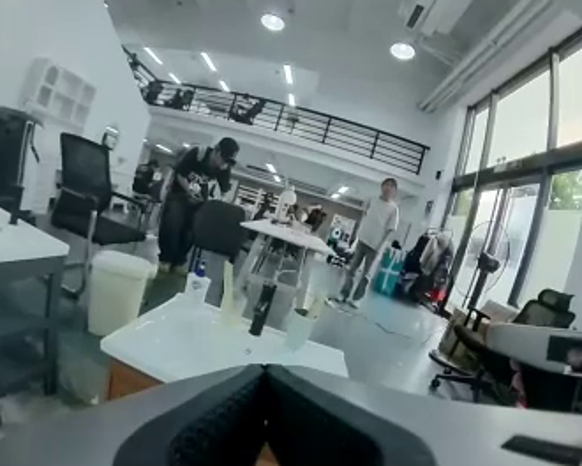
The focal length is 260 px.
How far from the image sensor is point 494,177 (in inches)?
149.98

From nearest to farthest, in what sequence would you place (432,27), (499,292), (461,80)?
(499,292) → (432,27) → (461,80)

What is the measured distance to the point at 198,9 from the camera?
543.1cm

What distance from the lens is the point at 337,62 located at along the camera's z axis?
6.068 m

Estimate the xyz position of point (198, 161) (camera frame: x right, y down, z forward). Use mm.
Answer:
(-822, -649, 2259)

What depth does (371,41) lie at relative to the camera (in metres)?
5.519

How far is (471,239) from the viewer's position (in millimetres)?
4188

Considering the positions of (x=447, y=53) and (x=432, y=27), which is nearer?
(x=432, y=27)

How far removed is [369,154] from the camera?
252.70 inches

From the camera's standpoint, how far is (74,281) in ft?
4.859

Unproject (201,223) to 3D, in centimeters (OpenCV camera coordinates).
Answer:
(-68.4, -7.6, 197.9)

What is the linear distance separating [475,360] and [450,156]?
4.273 meters

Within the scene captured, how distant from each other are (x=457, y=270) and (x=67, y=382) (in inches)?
205.01

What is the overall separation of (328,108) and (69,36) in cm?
567.9

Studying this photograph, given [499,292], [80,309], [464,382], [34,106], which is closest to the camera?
[80,309]

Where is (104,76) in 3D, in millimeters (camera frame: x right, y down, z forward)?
(-2771, -2421, 3142)

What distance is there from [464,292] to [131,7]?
10.184 m

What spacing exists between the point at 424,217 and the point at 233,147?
4.715 meters

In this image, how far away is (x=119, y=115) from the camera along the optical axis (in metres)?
3.787

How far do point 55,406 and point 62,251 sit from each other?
705 mm

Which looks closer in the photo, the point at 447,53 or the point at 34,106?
the point at 34,106

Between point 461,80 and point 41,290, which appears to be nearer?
point 41,290

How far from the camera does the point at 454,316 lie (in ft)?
9.262
